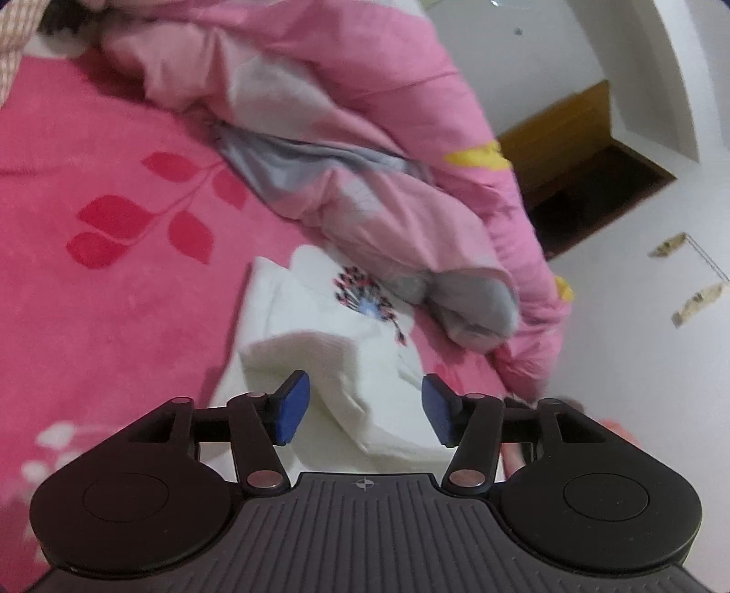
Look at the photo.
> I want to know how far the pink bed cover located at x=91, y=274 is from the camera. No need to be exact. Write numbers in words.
Fifteen centimetres
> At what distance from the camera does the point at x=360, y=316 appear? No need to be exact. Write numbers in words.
Thirty-six centimetres
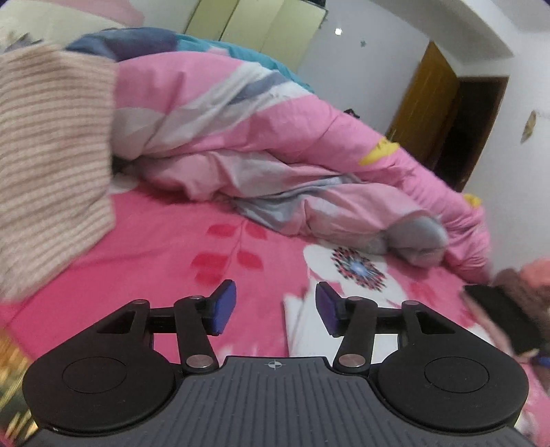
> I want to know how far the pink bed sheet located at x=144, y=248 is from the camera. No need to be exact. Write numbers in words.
Twenty-nine centimetres
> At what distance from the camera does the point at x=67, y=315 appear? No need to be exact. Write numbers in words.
Sixteen centimetres
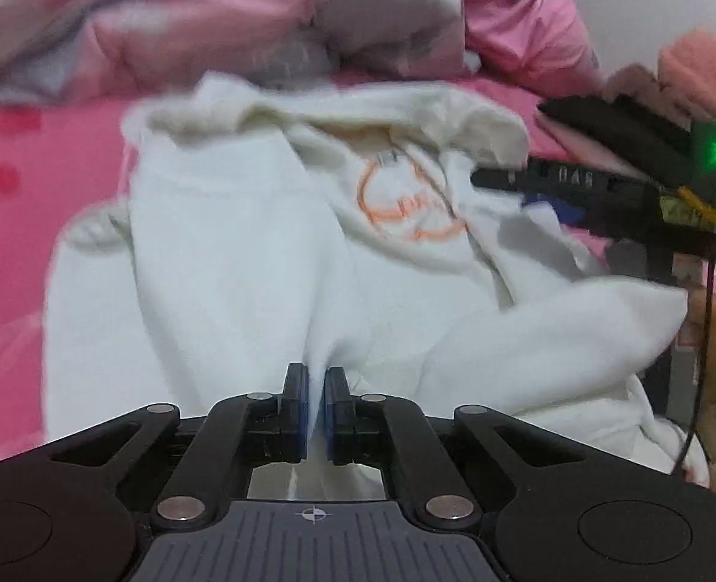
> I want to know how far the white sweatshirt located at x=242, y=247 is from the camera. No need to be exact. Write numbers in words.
Twenty-two centimetres
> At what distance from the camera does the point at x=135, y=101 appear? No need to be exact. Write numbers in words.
Thirty-six centimetres
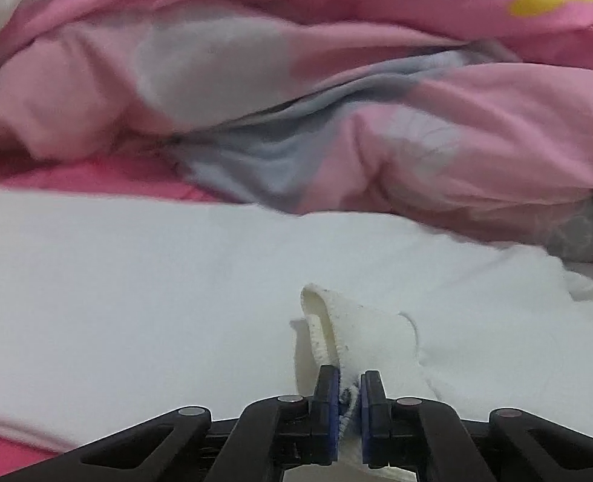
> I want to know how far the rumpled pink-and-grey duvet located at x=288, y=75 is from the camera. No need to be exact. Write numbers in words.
Twenty-nine centimetres
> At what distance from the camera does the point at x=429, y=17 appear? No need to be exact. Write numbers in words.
Twenty-nine centimetres
